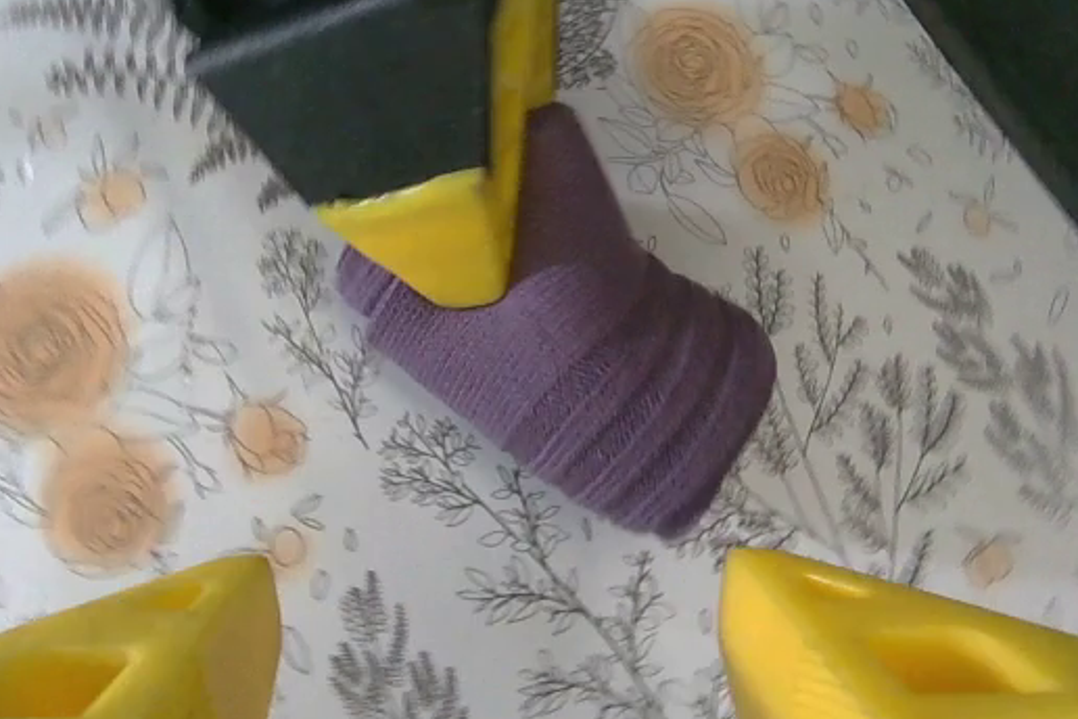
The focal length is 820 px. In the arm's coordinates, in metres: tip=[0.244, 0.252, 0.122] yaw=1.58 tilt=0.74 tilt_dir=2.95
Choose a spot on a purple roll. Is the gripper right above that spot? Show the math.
Purple roll: at (611, 368)
Where the gripper would land: (414, 555)
Error right in the image ≈ 0.031 m
Error up in the image ≈ 0.036 m
Image right, in the arm's axes = (cos(yaw), sin(yaw)) = (cos(1.58), sin(1.58)) = (-0.009, 1.000)
Image up, in the arm's axes = (-sin(yaw), cos(yaw)) = (-1.000, -0.009)
Move = error right × image right + error up × image up = 0.031 × (-0.009, 1.000) + 0.036 × (-1.000, -0.009) = (-0.036, 0.031) m
Target = tip + move = (0.244, 0.252) + (-0.036, 0.031) = (0.208, 0.283) m
Distance to move = √((-0.036)² + 0.031²) = 0.048 m
Lined up (within 0.02 m)? 0.048 ≥ 0.02, so no
